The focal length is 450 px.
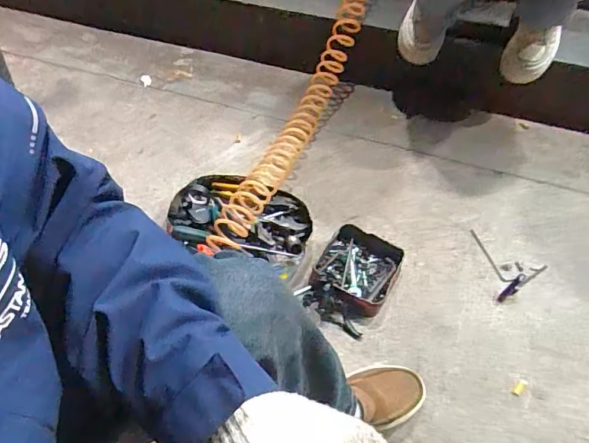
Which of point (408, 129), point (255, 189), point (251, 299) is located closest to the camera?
point (251, 299)

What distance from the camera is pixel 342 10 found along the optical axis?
4.237 feet

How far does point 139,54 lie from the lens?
57.12 inches

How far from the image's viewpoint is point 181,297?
30.2 cm

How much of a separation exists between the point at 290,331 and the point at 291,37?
1166 mm

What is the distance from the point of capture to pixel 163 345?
0.27 metres

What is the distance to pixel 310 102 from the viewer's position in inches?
48.60

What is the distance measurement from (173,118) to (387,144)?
587 millimetres

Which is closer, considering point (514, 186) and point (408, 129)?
point (514, 186)

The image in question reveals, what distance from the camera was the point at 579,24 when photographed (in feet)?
4.01

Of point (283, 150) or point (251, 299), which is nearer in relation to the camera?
point (251, 299)

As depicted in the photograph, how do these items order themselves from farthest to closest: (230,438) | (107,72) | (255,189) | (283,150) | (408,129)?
(107,72) > (408,129) > (283,150) > (255,189) > (230,438)

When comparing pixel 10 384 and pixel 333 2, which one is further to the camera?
pixel 333 2

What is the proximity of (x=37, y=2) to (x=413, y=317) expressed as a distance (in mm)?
1527

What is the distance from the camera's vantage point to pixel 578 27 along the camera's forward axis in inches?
48.18

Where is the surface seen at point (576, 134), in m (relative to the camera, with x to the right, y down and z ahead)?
(0.689, -0.210, 1.252)

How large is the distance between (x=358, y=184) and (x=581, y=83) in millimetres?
601

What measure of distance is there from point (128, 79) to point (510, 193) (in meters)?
1.09

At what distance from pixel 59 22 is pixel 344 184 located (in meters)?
1.15

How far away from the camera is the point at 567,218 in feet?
3.56

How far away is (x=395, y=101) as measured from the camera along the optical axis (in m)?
1.37

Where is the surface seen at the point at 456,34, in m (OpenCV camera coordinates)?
(0.394, -0.461, 1.239)

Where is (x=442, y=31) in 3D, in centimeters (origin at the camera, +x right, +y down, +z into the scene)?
(36.0, -46.9, 123.6)
